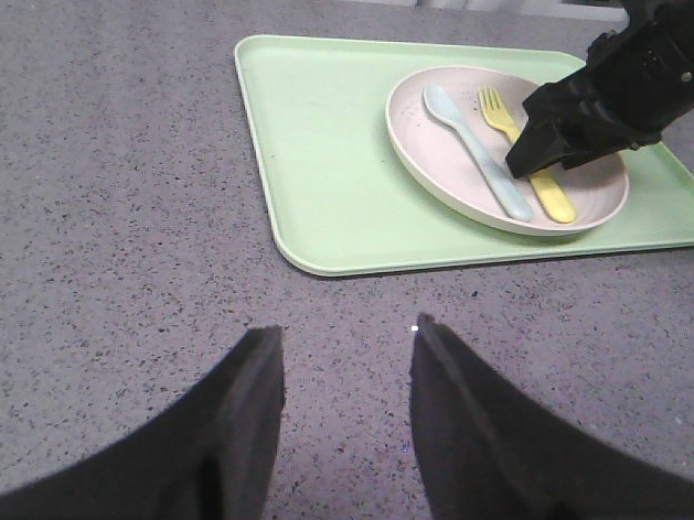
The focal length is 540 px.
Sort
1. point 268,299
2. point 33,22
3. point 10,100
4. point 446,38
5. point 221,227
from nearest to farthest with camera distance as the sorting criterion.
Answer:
point 268,299, point 221,227, point 10,100, point 33,22, point 446,38

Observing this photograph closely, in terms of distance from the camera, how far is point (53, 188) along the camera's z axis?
340mm

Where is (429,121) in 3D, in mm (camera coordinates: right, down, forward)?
(71, -118, 457)

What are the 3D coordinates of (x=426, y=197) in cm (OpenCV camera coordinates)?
(5.9, -4.7, 40.2)

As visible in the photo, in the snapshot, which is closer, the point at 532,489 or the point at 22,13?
the point at 532,489

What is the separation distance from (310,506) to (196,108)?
11.75 inches

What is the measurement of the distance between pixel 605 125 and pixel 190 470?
0.360 meters

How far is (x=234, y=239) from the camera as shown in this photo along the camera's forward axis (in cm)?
34.3

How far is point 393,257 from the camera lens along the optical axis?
359 mm

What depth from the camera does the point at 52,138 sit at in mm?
367

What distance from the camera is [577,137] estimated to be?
380 millimetres

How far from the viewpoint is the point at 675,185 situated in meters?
0.477

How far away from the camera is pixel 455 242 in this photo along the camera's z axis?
0.379 meters

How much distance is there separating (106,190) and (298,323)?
0.154m

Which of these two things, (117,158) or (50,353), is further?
(117,158)

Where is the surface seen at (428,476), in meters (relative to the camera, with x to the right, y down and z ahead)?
(0.015, 0.040, 0.101)

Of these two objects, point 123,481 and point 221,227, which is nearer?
point 123,481

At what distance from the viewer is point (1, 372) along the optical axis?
265 mm

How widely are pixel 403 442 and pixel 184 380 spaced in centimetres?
11.6

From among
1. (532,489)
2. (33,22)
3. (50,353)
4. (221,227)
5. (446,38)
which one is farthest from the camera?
(446,38)

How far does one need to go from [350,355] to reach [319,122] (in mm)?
209

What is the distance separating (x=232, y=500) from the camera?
0.082 metres

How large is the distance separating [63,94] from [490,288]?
1.106 feet
